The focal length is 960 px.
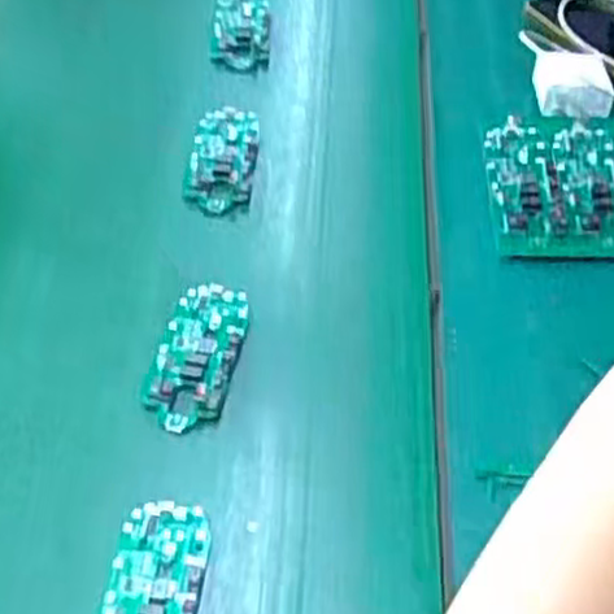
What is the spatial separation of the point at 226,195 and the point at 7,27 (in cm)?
25.5

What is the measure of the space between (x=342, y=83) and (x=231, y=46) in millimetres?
88

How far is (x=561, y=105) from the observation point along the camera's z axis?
0.673m

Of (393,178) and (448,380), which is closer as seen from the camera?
(448,380)

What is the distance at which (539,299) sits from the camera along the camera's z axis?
58.9 cm

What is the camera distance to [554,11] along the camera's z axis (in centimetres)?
73.4

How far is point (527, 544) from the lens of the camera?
335mm

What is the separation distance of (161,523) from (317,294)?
0.197 meters

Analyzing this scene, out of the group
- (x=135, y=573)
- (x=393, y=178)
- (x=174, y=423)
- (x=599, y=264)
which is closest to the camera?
(x=135, y=573)

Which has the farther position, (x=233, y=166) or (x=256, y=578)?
(x=233, y=166)

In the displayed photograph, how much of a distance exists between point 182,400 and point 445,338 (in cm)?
15.8

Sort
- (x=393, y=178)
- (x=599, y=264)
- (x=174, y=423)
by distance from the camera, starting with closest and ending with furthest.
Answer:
1. (x=174, y=423)
2. (x=599, y=264)
3. (x=393, y=178)

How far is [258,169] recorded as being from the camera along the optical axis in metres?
0.654

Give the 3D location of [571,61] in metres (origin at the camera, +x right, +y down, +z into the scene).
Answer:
(0.195, -0.180, 0.690)

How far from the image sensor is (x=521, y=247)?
0.607 meters

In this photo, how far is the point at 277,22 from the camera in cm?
74.1

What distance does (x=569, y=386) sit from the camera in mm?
551

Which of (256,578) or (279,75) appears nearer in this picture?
(256,578)

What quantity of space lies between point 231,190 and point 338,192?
0.082 metres

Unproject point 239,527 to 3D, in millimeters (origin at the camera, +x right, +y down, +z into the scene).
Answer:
(-34, 112, 500)

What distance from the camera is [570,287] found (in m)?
0.594

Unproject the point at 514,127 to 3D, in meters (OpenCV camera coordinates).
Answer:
(0.144, -0.124, 0.654)

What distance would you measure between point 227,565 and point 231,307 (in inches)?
6.14
